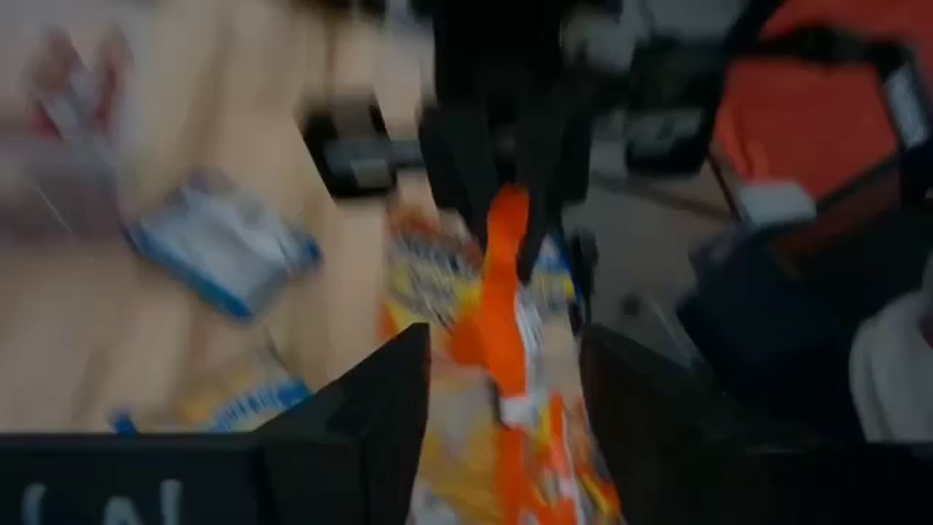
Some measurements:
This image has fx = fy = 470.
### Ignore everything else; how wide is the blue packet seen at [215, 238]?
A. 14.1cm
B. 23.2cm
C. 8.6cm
A

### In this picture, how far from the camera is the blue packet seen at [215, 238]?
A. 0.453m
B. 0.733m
A

